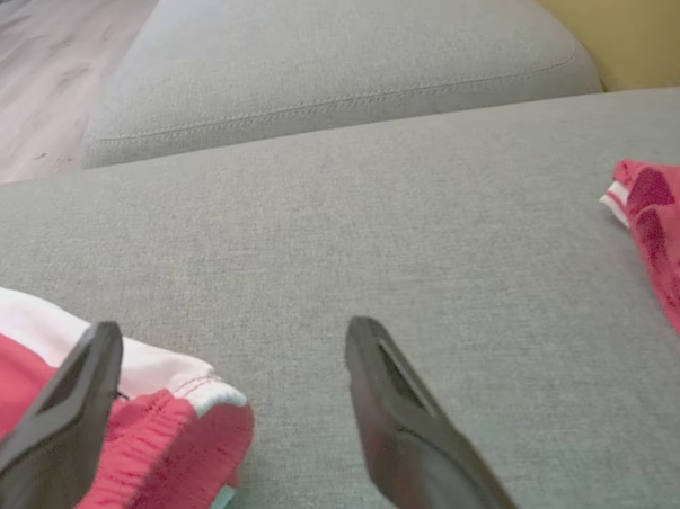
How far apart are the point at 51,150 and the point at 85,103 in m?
0.317

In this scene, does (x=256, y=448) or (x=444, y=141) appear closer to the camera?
(x=256, y=448)

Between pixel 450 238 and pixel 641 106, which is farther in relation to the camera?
pixel 641 106

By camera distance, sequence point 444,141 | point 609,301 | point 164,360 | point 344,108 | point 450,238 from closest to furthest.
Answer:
point 164,360 → point 609,301 → point 450,238 → point 444,141 → point 344,108

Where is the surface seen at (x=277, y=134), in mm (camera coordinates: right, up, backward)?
(-64, 122, -572)

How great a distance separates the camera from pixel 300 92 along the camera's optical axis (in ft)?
1.871

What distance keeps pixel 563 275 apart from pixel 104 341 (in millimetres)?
219

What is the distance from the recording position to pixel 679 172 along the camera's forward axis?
24.4 centimetres

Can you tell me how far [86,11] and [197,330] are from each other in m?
3.020

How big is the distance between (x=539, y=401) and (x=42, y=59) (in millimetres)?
2443

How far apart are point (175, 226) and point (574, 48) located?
1.558 ft

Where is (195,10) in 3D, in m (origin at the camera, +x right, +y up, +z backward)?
(-0.210, 0.357, -0.808)

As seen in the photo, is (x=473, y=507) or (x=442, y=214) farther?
(x=442, y=214)

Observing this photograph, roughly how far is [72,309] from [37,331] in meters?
0.036

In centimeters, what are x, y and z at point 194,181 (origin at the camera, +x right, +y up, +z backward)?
(-9.6, 4.9, -36.4)

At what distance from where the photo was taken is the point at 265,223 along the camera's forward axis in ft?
1.014

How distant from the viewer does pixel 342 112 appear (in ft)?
1.862

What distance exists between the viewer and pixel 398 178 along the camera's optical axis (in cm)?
34.2

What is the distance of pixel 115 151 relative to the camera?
56.4 centimetres

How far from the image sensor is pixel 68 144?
140.2 cm

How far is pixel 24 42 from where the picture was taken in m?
2.389

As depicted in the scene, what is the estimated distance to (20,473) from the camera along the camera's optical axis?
2.54 inches

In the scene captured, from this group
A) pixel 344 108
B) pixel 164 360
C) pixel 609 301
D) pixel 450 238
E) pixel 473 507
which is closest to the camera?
pixel 473 507
